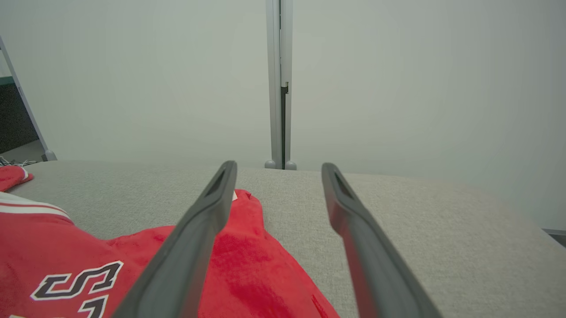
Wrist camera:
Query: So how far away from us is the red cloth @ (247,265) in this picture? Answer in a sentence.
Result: That's 202 millimeters.
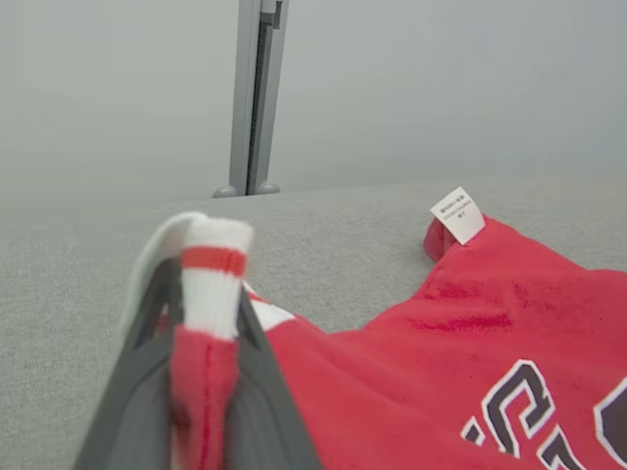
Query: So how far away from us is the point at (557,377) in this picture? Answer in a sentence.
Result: That's 265 millimeters.
